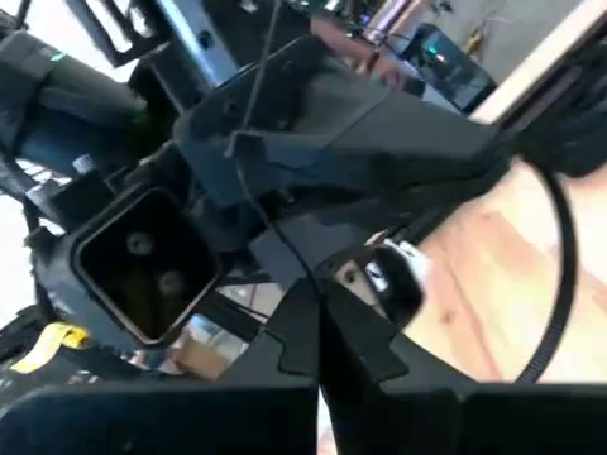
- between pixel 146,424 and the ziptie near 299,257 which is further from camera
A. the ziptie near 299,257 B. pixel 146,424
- A.
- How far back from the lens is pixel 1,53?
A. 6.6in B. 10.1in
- A.
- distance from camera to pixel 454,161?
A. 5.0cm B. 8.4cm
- B.
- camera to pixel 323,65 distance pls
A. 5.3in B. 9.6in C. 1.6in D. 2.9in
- A.
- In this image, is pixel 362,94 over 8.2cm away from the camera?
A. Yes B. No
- A.
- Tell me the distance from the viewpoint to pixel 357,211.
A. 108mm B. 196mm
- A.
